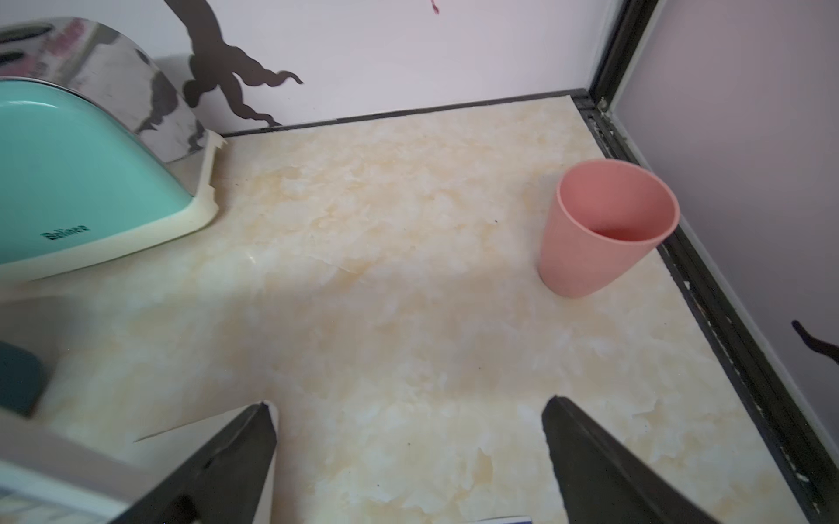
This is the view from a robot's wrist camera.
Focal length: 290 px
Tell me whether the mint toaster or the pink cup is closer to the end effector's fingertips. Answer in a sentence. From the fingertips, the nearer of the mint toaster and the pink cup is the pink cup.
